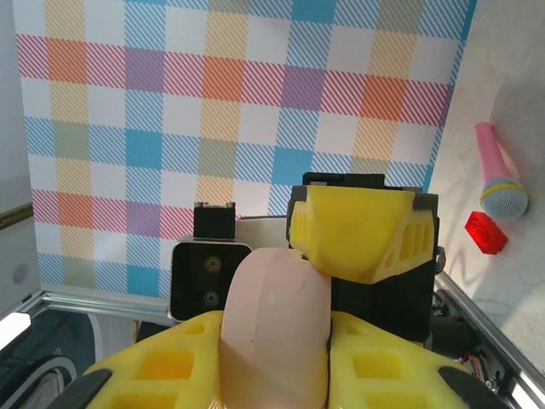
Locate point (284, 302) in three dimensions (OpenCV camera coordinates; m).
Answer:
(0.004, 0.023, 0.081)

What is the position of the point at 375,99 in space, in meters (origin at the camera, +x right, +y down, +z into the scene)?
(0.232, -0.230, 0.721)

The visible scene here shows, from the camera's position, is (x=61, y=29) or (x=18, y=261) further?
(x=18, y=261)

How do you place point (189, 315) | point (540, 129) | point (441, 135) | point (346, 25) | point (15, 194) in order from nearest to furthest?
point (189, 315) < point (540, 129) < point (346, 25) < point (441, 135) < point (15, 194)

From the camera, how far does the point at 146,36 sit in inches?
28.00

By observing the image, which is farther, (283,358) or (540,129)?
(540,129)

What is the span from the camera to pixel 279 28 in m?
0.69

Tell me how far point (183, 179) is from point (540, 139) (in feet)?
2.18

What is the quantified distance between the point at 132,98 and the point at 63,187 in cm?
29.3

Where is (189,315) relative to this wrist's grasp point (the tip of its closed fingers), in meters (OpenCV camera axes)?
(-0.042, 0.021, 0.076)

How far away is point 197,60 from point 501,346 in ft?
2.42

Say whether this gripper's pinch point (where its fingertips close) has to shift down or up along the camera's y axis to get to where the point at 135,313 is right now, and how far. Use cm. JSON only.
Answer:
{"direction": "down", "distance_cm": 24.5}

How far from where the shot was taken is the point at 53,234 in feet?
2.85

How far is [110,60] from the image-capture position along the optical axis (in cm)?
73.0

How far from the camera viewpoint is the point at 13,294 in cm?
222.8

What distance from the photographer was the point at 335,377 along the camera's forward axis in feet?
0.23

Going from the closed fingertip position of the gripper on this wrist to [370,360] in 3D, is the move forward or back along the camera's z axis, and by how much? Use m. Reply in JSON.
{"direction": "back", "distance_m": 0.024}

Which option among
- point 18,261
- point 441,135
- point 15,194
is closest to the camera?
point 441,135

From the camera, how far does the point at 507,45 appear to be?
50.4cm

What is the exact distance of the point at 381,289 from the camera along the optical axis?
0.16 m

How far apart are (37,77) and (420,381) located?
93.9 centimetres

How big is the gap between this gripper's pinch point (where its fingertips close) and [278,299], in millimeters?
17

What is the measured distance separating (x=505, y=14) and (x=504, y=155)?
23.2 centimetres

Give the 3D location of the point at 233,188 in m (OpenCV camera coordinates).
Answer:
(-0.082, -0.040, 0.796)

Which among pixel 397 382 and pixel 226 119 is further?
pixel 226 119

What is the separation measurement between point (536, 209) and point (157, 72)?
0.72 m

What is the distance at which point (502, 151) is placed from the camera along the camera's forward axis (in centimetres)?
48.5
